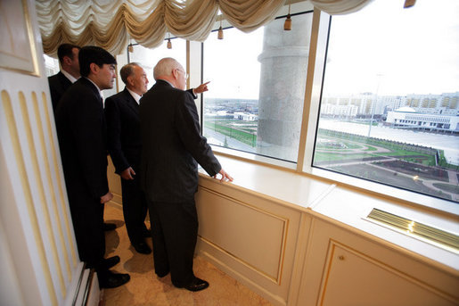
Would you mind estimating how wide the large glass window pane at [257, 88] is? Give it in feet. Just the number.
4.3
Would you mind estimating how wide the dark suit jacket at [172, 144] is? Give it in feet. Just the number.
1.4
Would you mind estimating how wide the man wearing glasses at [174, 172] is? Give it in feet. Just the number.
1.9
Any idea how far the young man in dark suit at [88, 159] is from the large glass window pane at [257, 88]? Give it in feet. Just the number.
5.2
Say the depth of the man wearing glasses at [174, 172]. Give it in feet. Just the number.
5.5
